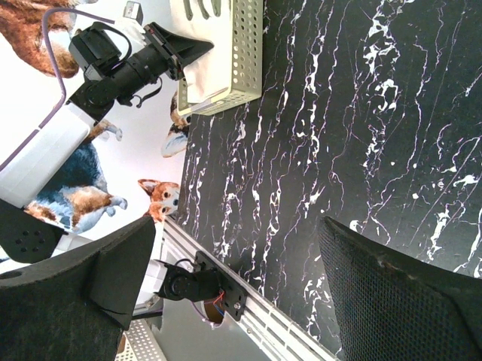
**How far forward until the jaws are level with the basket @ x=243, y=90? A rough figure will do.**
40 centimeters more.

